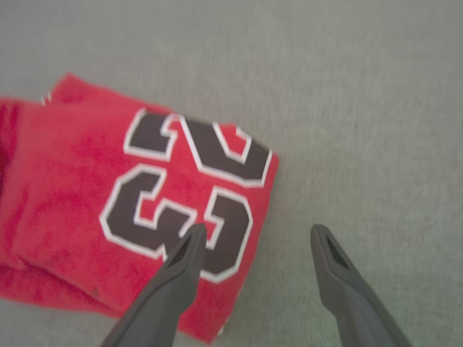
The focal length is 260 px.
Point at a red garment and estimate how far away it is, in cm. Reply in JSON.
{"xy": [30, 210], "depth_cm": 13.5}
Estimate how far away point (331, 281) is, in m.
0.084
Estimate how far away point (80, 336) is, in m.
0.160
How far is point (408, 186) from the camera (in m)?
0.177
